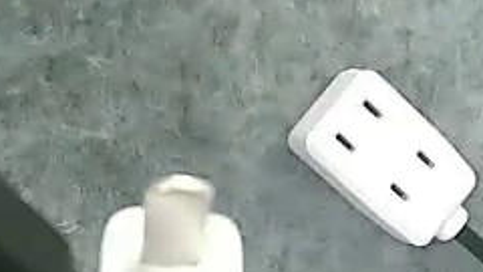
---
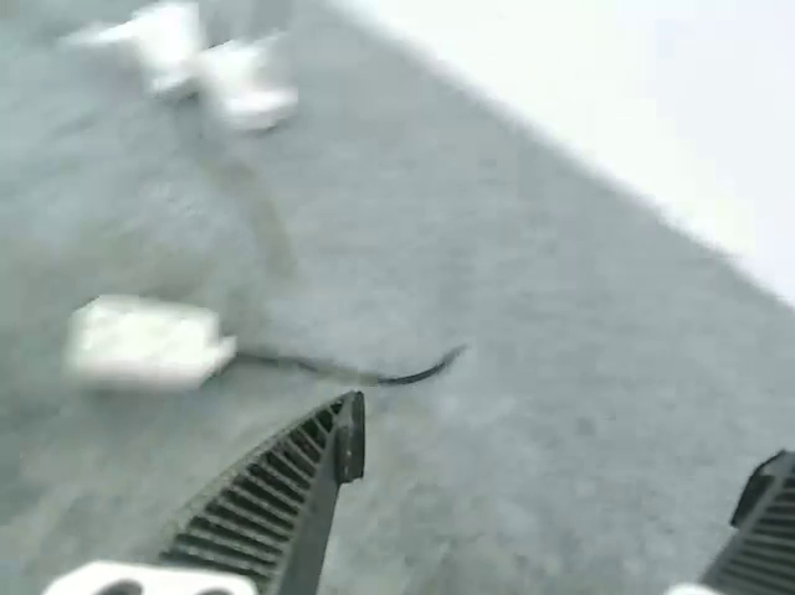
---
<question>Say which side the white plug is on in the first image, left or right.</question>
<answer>Right.</answer>
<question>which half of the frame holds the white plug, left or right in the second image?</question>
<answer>Left.</answer>
